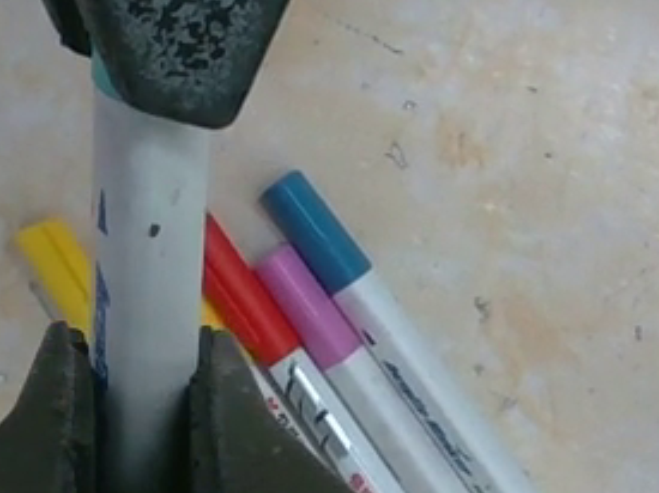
Is the distance from the camera to the point at (216,350) greater than the distance to the point at (61,238)? (yes/no)
no
Tell me which of the point at (75,343) and the point at (566,295) sits nearer to the lens.
the point at (75,343)
Depth to the point at (192,63), please. No need to be exact. Don't use digits.
nine centimetres
How much distance separates the camera from the point at (401,72)? No need to be exact. Don't use digits.
twenty-seven centimetres
Camera distance of the point at (17,228)? No need to be exact. Don't use digits.
twenty-five centimetres
What's the straight distance from the point at (75,343) over to the point at (216,350)? No need to be exact. Don't use digits.
two centimetres
How far off is the point at (566,295) from the point at (401,72)? No need to be exact. Don't use digits.
seven centimetres
Give an estimate of the distance between the point at (17,228) and the point at (192,63). No need to be exact. Don't use digits.
seventeen centimetres
